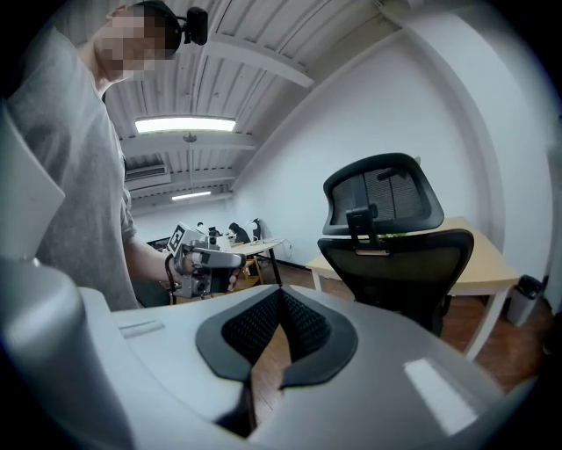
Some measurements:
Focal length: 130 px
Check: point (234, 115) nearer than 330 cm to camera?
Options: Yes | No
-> Yes
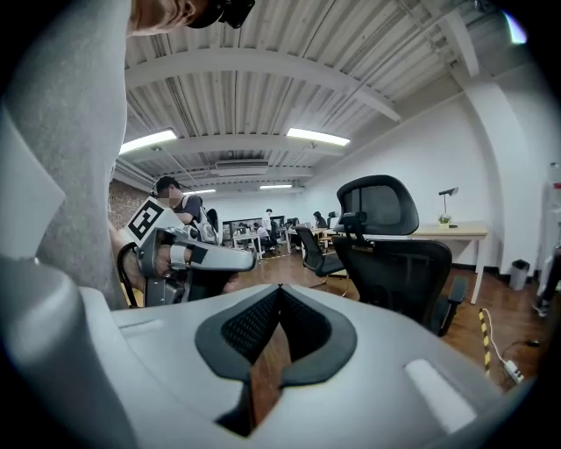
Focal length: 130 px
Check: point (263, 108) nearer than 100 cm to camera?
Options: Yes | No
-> No
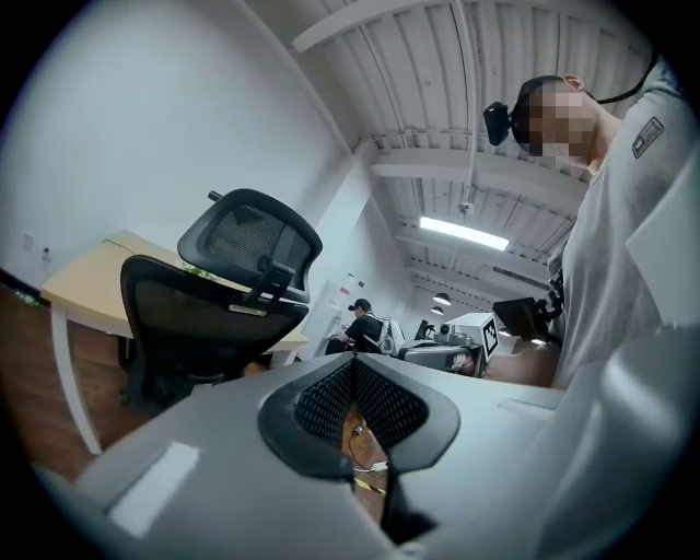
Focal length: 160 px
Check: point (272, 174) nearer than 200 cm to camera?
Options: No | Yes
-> Yes
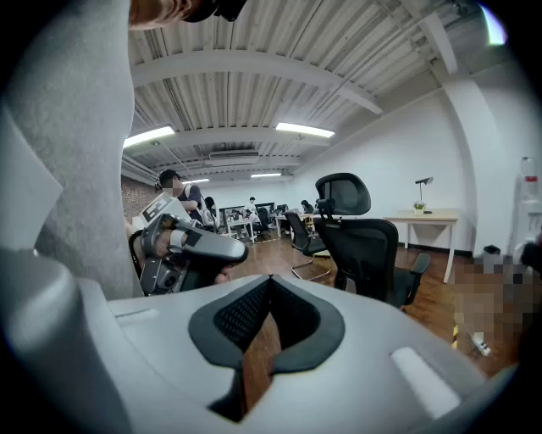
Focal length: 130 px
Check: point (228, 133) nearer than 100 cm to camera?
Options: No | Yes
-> No
